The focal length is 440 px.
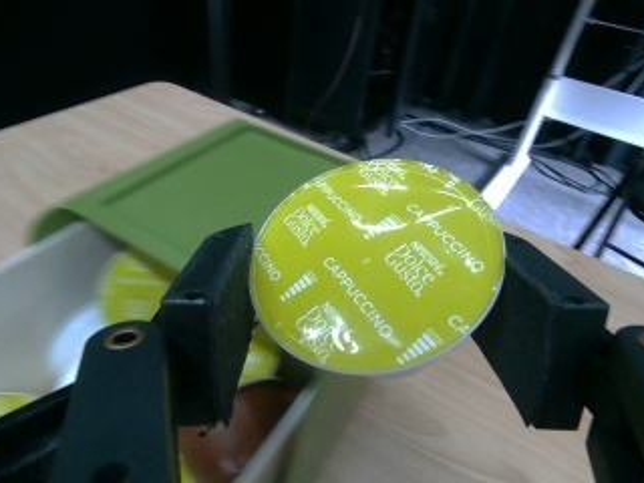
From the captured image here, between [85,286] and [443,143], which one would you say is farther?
[443,143]

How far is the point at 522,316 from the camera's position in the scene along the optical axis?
0.079 metres

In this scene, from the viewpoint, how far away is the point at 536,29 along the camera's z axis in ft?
5.436

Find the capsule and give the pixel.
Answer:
[379, 264]

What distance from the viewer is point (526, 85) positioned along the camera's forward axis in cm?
177.4

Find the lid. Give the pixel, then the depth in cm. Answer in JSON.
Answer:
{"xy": [196, 192], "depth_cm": 21.3}

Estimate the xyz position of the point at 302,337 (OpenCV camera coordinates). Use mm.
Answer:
(-4, 18, 83)

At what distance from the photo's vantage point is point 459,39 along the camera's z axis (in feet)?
5.966

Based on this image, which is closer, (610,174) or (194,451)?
(194,451)

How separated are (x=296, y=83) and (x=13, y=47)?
3.072 feet

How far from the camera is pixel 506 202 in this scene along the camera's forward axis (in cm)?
154.8

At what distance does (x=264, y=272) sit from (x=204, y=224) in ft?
0.360

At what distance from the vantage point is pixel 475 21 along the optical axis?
5.747ft

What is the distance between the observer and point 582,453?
0.264 metres

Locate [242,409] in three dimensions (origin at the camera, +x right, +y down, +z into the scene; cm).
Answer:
(-3.0, 6.4, 16.6)

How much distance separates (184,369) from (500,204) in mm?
1606

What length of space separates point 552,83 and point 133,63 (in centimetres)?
133.5

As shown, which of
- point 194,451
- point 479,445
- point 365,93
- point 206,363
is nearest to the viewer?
point 206,363

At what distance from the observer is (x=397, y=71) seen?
1.660 m
